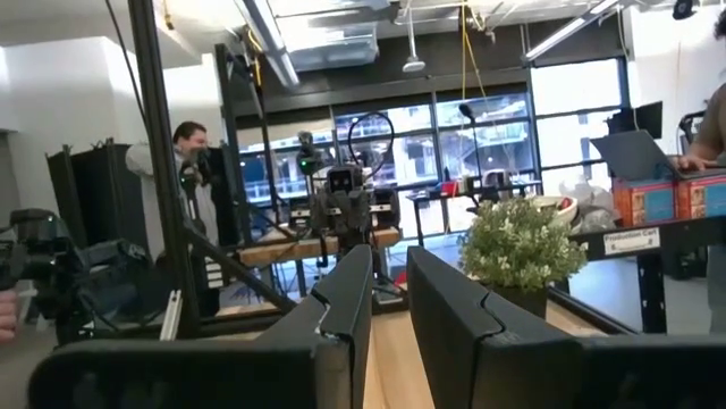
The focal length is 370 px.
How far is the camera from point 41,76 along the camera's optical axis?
3.286 meters

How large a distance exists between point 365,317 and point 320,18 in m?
4.070

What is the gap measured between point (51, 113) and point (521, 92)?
5068mm

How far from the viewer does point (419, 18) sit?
13.693 feet

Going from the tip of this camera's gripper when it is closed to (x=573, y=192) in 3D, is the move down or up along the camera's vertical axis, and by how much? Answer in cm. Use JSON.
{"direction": "up", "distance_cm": 5.6}

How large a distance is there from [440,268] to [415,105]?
4786 mm

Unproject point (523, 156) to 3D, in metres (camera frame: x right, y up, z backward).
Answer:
(2.085, 0.589, -4.718)

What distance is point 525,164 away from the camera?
4720mm

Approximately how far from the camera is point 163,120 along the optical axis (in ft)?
2.345

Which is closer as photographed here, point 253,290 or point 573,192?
point 253,290

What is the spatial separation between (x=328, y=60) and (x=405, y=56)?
98.6 cm

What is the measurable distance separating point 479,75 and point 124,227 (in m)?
4.221

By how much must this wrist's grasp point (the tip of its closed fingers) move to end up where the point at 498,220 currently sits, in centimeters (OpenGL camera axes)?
(20.7, -1.1, -47.3)

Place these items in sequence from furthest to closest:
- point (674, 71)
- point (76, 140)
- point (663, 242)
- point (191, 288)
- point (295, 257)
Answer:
point (674, 71) > point (76, 140) > point (295, 257) > point (663, 242) > point (191, 288)

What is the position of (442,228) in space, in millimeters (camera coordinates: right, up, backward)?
(1039, -337, -4680)

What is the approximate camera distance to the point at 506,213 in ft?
1.923

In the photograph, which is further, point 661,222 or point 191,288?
point 661,222

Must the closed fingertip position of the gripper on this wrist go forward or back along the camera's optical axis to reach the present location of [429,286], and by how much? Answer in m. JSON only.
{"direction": "back", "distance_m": 0.027}

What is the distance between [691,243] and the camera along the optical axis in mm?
1267

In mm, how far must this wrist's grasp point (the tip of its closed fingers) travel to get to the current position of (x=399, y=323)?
641

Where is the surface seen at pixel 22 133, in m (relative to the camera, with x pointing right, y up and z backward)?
(-3.042, 0.615, -3.283)

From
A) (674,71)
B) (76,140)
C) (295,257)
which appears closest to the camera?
(295,257)

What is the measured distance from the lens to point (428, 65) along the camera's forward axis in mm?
4644

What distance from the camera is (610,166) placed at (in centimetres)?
142.7

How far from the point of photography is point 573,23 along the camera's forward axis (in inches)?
173.25

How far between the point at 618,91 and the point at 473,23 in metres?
2.130

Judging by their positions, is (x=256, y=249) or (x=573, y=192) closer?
(x=573, y=192)
